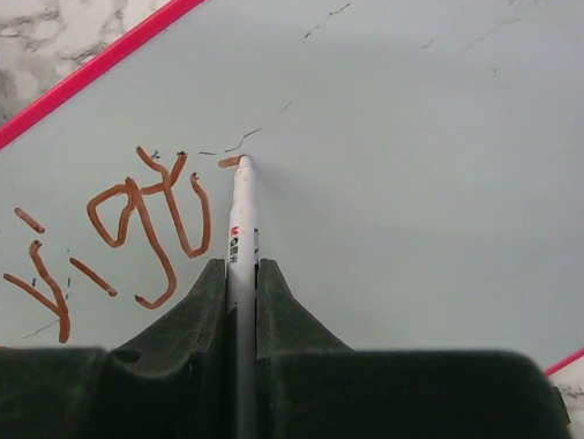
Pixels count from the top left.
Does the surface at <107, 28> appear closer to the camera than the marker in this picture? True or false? False
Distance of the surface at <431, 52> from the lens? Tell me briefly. It's roughly 17.8 cm from the lens.
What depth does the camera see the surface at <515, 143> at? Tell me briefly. 21.1 cm, roughly.
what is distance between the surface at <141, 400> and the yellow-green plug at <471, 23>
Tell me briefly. This image doesn't seem to have a yellow-green plug in it.
